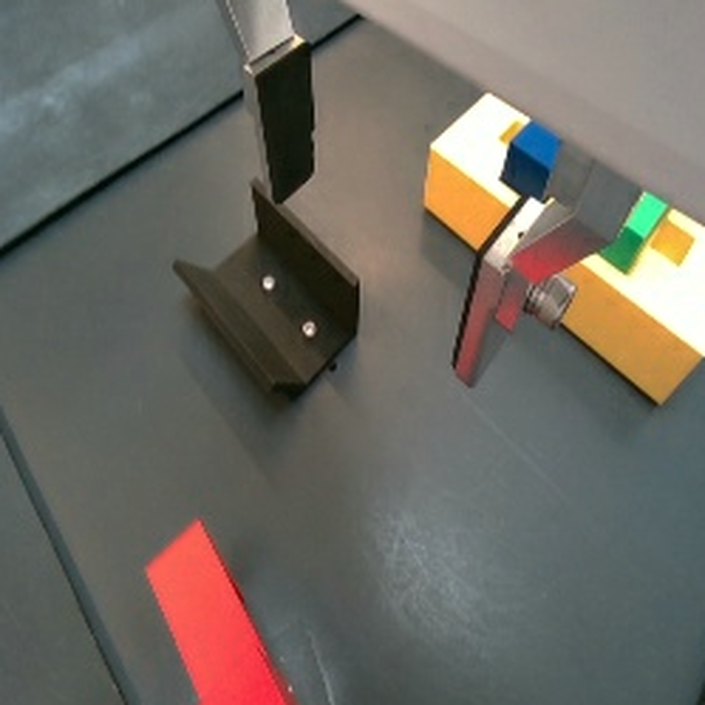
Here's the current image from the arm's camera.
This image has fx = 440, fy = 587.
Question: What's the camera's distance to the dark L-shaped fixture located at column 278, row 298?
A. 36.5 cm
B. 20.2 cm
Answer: A

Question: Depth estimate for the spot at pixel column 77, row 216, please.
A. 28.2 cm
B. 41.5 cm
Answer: B

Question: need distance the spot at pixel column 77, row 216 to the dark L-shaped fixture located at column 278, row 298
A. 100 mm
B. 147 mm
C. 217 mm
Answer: C

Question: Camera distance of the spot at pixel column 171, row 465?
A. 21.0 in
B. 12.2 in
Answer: B

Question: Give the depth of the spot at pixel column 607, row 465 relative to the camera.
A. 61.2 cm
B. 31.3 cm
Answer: B

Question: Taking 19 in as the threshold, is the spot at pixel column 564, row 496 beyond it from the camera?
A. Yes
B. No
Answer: B

